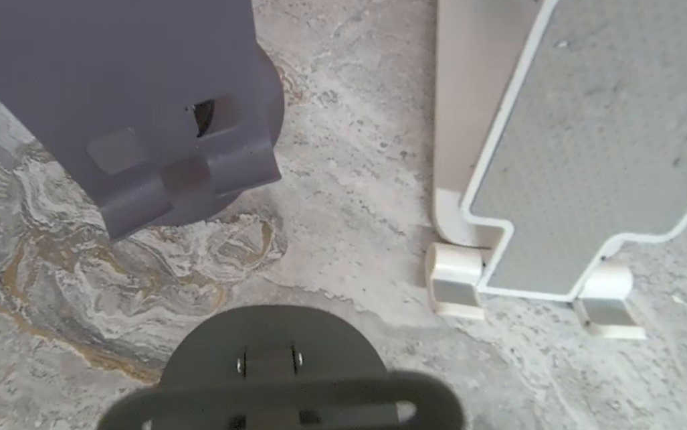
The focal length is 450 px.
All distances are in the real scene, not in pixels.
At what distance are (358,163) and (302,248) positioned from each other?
0.124 ft

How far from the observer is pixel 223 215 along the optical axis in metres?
0.163

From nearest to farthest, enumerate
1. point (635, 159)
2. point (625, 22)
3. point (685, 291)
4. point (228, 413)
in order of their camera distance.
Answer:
point (228, 413)
point (625, 22)
point (635, 159)
point (685, 291)

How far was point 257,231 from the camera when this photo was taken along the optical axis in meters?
0.163

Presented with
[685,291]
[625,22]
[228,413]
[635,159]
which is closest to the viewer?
[228,413]

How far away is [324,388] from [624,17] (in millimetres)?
99

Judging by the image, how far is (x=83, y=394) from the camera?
0.459ft

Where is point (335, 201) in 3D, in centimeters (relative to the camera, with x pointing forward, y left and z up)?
(17.0, 0.5, 0.4)

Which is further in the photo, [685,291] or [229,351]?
[685,291]

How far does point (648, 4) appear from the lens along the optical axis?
0.355ft

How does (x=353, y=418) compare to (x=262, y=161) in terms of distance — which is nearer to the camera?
(x=353, y=418)

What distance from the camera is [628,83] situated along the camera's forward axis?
119 mm

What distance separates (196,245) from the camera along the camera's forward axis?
0.159 meters

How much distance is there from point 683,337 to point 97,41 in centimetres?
20.3

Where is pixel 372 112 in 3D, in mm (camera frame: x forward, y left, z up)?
(182, -10, 37)

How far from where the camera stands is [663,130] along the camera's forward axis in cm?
12.7

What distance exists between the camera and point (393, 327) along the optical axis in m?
0.161

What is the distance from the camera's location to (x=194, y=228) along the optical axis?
160mm

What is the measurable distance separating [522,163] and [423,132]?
0.056m

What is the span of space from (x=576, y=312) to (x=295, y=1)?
154 millimetres

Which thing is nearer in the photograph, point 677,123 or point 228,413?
point 228,413

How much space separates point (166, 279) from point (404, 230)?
0.089 metres

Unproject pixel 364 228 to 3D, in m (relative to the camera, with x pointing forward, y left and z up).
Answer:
(0.169, -0.006, -0.005)
